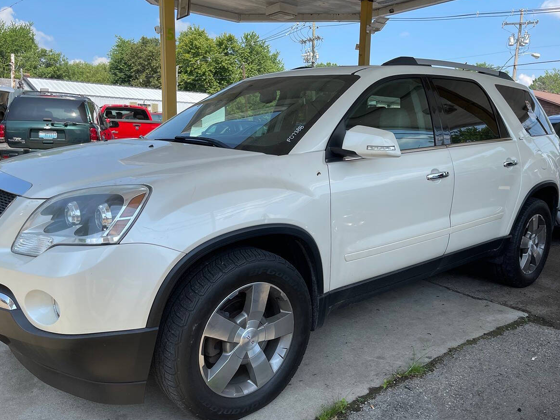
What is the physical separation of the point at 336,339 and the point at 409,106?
5.43 ft

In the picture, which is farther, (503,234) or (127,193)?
(503,234)

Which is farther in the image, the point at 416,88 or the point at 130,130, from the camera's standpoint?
the point at 130,130

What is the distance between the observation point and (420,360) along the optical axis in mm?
3071

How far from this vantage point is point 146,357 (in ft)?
6.82

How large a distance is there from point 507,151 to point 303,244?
7.11 ft

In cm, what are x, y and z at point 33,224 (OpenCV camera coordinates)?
(-104, 6, 211)

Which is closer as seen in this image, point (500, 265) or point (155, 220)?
point (155, 220)

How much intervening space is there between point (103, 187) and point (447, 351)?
237 cm

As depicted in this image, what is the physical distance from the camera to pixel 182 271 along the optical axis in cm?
209

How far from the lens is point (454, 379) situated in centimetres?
286

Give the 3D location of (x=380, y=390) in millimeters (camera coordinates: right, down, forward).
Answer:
(561, 1005, 2740)

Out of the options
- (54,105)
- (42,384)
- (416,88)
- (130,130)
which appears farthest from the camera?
(130,130)

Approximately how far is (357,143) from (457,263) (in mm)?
1610

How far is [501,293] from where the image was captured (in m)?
4.36

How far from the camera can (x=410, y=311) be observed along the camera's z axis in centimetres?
391

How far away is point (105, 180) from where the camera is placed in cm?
222

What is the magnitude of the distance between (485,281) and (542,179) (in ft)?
3.56

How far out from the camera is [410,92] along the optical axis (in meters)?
3.34

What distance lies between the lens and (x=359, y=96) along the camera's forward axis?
9.70 feet

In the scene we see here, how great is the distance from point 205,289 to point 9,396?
1.39 m

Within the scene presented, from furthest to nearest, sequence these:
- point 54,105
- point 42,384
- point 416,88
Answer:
point 54,105, point 416,88, point 42,384

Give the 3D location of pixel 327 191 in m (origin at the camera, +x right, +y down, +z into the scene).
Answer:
(0.25, -0.10, 2.63)
